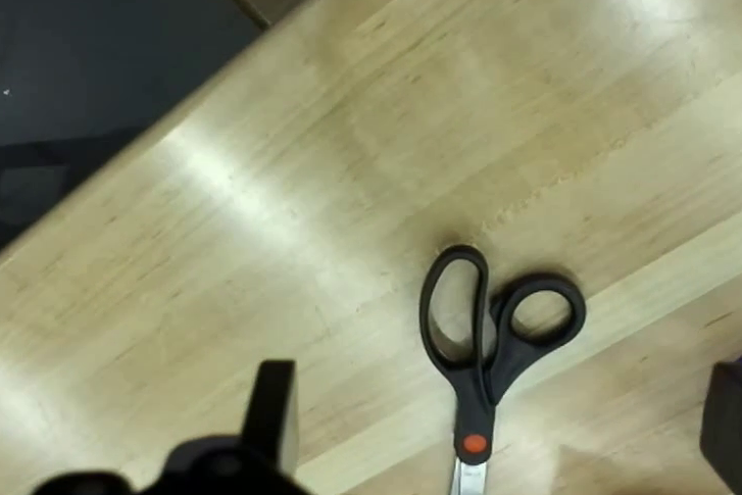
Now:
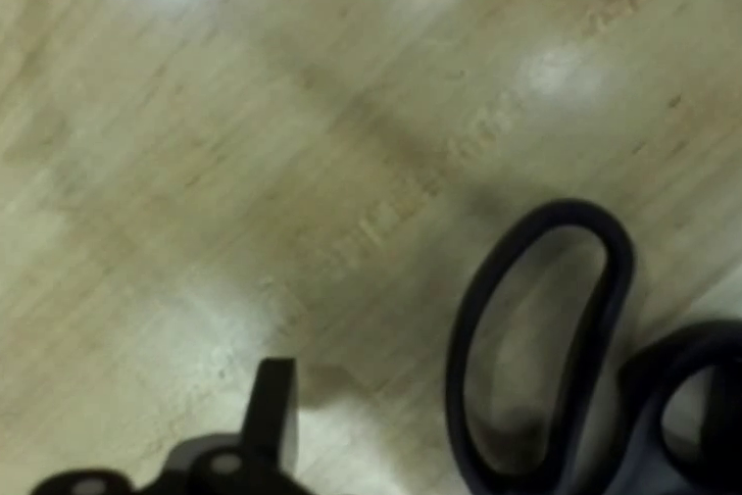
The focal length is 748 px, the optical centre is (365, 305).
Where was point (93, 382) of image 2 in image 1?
[292, 307]
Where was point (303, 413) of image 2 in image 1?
[395, 333]
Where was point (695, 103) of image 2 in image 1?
[598, 222]
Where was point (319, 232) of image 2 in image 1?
[416, 253]
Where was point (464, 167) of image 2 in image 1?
[490, 235]
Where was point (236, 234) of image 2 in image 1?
[375, 249]
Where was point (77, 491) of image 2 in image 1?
on the gripper
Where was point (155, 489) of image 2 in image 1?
on the gripper
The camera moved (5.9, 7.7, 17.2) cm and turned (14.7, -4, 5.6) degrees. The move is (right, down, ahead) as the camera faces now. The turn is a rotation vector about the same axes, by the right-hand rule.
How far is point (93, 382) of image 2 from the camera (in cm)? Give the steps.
Match in image 1: (292, 307)
Lens distortion: small
With the camera's turn undone = (292, 307) rotated by (-14.7, 4, -5.6) degrees = (353, 508)
Parallax in x = 353 − 93 = 260 px
Pixels from centre = 353 − 365 = -12 px
Depth = (focal length × move right − pixels from centre × move ahead) / parallax = (748 × 5.9 − (-12) × 17.2) / 260 = (4413.2 − (-206.4)) / 260 = 4619.6 / 260 = 17.8 cm
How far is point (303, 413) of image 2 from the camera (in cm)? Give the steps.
Match in image 1: (395, 333)
Lens distortion: small
With the camera's turn undone = (395, 333) rotated by (-14.7, 4, -5.6) degrees = (463, 526)
Parallax in x = 463 − 303 = 160 px
Pixels from centre = 463 − 365 = 98 px
Depth = (focal length × move right − pixels from centre × move ahead) / parallax = (748 × 5.9 − 98 × 17.2) / 160 = (4413.2 − 1685.6) / 160 = 2727.6 / 160 = 17.0 cm
